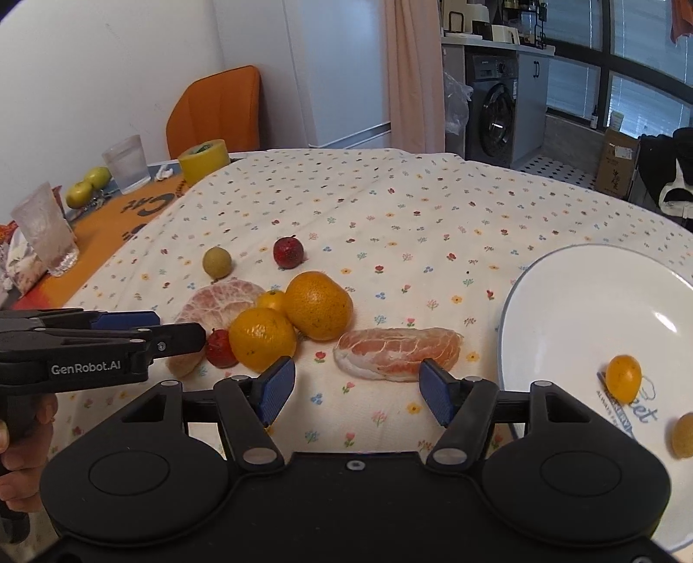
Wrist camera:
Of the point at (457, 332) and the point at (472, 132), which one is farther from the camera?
the point at (472, 132)

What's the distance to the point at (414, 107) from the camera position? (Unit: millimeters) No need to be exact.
1006mm

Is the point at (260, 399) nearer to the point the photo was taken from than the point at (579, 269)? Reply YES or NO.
YES

